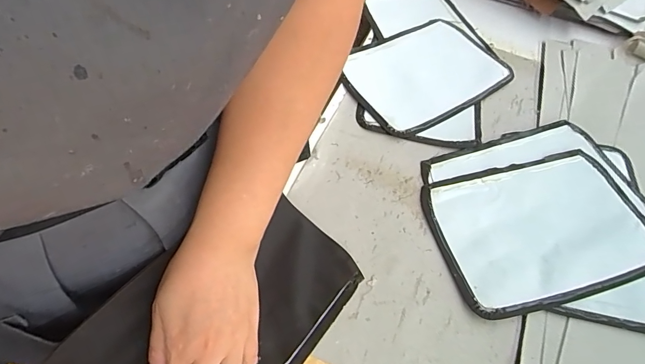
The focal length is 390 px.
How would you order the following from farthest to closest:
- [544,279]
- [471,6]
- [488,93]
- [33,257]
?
1. [471,6]
2. [488,93]
3. [544,279]
4. [33,257]

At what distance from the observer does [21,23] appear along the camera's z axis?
0.099m

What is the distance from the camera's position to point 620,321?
1.091 feet

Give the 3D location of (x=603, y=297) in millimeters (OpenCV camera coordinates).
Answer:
(256, 105, 343)

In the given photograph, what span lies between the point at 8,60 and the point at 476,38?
583 millimetres

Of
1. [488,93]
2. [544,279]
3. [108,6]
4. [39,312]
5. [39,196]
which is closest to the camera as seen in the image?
[108,6]

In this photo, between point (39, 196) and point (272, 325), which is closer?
point (39, 196)

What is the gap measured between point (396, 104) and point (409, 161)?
0.279ft

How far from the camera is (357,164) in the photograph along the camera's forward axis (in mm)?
432

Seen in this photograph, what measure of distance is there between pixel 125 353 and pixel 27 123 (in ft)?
0.747

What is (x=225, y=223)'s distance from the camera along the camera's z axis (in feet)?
0.893

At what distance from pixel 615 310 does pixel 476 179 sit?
0.560 feet

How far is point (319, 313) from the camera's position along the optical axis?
0.336 m

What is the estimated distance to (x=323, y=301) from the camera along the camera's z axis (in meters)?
0.342

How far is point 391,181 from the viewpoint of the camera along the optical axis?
0.422 metres

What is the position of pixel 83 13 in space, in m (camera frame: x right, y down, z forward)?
(-0.065, -0.046, 0.109)

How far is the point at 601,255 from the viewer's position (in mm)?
363

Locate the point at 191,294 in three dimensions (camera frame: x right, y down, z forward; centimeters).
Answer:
(-9.1, 7.8, 27.1)

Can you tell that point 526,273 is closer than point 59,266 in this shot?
No

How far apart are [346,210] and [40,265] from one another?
25.3 centimetres

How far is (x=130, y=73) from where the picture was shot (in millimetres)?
129

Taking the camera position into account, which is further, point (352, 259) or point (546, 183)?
point (546, 183)

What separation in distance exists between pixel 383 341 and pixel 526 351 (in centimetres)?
12.2
